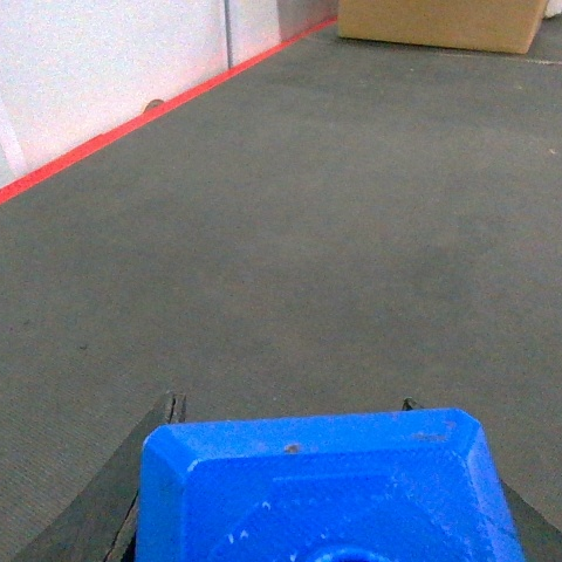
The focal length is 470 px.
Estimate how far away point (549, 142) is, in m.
0.709
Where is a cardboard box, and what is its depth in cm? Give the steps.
Pixel: (505, 26)
Opposite edges: (338, 26), (539, 26)
Size in the image = 539 - 338 = 201 px
Real size ≈ 46.4 cm
Depth = focal length * real size / size in the image = 470 * 46.4 / 201 = 108.5 cm
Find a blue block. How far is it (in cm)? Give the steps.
Pixel: (401, 486)
Opposite edges: (141, 485), (499, 485)
Size in the image = 499 - 141 = 358 px
Real size ≈ 4.7 cm
Depth = focal length * real size / size in the image = 470 * 4.7 / 358 = 6.2 cm
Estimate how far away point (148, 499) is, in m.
0.062
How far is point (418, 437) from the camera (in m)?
0.064
